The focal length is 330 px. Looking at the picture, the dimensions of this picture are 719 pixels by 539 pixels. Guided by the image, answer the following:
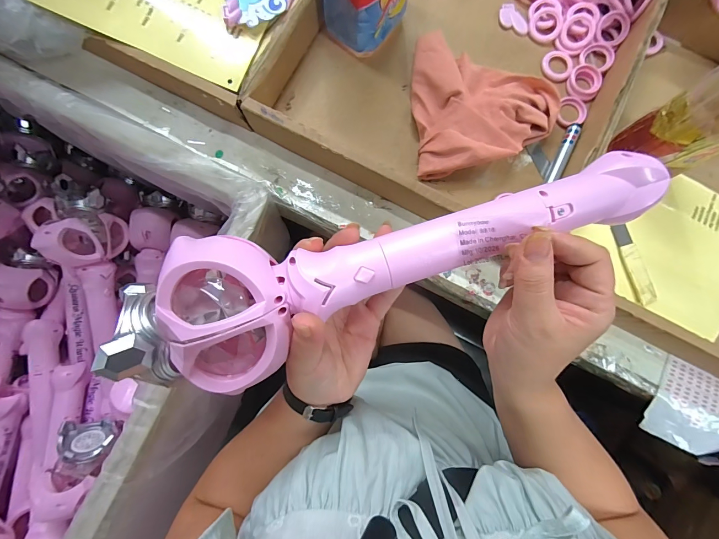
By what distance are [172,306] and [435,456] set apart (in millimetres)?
261

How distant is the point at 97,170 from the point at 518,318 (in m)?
0.781

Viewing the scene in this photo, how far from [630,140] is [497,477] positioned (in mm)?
363

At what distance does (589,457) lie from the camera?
269 mm

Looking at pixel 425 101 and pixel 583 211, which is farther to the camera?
pixel 425 101

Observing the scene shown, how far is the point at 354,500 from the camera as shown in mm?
219

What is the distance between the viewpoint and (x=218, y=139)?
1.238 ft

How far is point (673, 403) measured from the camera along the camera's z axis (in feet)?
1.176

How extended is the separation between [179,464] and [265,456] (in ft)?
0.564

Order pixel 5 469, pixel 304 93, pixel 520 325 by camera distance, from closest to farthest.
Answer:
pixel 520 325 < pixel 304 93 < pixel 5 469

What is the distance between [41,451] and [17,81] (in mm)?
504

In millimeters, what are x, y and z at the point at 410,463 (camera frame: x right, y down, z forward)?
(39, 149, 252)

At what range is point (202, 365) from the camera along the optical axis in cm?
19.4

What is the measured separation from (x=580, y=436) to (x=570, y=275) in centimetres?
15.2

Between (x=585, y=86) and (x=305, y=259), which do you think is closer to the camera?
(x=305, y=259)

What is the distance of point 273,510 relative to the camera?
226mm

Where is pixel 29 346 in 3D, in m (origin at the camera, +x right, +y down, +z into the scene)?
(-0.516, 0.120, 0.513)

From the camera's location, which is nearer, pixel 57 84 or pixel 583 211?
pixel 583 211

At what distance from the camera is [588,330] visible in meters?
0.200

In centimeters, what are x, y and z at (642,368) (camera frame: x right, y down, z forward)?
(31.3, 11.0, 36.4)

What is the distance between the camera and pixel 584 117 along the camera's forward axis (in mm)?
386

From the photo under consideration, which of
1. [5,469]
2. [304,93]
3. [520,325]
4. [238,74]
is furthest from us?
[5,469]

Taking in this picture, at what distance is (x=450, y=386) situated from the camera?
400 mm
